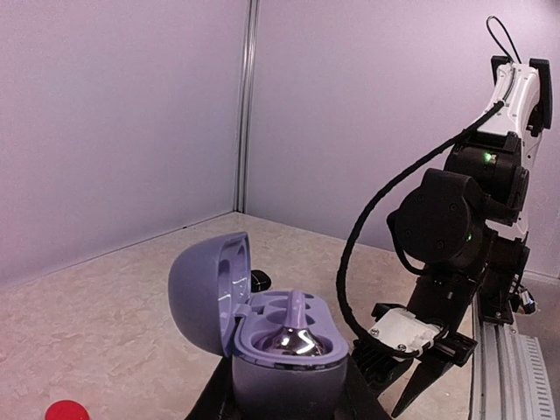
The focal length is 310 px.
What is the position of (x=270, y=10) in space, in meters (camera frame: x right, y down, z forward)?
(-0.032, -0.634, 0.841)

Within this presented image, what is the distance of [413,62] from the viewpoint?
68.1cm

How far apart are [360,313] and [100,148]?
60.5 cm

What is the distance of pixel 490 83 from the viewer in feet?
1.947

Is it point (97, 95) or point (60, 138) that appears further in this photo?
point (97, 95)

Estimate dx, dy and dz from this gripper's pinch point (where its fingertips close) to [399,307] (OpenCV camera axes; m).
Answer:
(0.109, 0.040, 0.171)

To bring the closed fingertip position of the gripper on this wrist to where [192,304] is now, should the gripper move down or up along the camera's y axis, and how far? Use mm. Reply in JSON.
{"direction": "up", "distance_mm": 31}

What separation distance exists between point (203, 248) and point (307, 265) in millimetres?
587

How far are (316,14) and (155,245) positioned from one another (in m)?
0.769

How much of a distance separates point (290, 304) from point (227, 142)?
0.911m

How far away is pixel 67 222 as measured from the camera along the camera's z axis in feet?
1.766

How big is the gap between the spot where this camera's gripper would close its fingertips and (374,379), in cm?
12.8

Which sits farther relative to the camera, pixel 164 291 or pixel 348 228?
pixel 348 228

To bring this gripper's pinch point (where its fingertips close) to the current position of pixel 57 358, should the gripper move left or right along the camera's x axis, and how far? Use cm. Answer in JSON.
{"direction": "left", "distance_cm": 28.8}

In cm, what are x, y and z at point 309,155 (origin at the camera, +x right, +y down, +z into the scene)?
(8.3, -16.2, 89.4)

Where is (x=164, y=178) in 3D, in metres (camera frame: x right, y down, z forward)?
(-0.298, -0.084, 0.755)

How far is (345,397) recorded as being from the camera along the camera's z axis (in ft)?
0.201

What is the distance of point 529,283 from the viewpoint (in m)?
0.559

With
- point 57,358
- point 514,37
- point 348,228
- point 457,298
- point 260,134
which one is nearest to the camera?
point 457,298

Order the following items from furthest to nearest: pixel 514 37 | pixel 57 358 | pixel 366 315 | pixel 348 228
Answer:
pixel 348 228 → pixel 514 37 → pixel 366 315 → pixel 57 358

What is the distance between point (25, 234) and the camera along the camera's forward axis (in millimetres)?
455

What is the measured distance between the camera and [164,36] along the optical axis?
0.636 m

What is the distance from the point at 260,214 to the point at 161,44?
0.615 meters

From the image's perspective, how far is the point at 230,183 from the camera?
0.996m

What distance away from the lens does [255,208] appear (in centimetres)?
103.6

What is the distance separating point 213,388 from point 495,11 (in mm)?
905
